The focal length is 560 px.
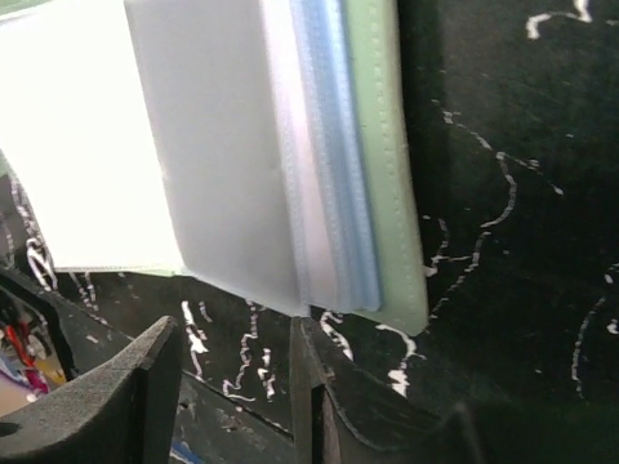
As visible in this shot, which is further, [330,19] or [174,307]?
[174,307]

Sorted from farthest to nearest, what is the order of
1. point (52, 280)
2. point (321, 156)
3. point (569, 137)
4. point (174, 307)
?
1. point (52, 280)
2. point (174, 307)
3. point (321, 156)
4. point (569, 137)

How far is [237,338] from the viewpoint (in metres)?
0.213

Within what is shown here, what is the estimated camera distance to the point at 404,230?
134 mm

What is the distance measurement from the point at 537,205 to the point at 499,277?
0.021 meters

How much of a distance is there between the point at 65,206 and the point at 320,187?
106mm

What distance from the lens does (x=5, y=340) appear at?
390 mm

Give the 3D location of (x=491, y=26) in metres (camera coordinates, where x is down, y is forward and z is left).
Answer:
(-0.039, 0.112, -0.035)

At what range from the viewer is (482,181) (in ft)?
0.414

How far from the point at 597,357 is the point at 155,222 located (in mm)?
134

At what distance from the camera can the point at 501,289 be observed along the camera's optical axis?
135 mm

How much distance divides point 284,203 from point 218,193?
0.96 inches

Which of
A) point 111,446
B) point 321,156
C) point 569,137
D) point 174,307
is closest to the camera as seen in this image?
point 111,446

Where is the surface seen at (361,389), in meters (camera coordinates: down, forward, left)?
(0.026, 0.091, -0.008)

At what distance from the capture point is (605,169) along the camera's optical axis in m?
0.110

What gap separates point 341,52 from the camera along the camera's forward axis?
4.75 inches

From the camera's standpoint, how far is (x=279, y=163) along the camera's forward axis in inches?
5.58

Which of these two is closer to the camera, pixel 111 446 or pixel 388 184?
pixel 111 446

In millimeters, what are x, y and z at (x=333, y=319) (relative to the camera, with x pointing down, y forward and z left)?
(27, 175, -7)

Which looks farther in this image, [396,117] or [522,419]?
[396,117]

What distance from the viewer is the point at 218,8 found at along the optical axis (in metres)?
0.133

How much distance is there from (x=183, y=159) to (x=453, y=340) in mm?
92
